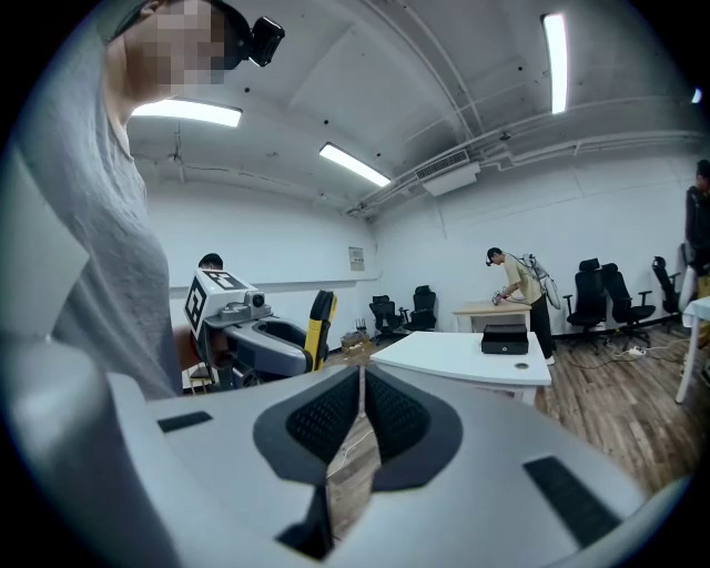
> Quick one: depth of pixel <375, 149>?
87.2 inches
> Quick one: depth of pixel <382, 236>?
153.4 inches
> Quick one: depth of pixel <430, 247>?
121.9 inches
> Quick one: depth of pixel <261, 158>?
74.4 inches
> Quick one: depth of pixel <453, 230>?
108.8 inches
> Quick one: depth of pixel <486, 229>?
92.7 inches
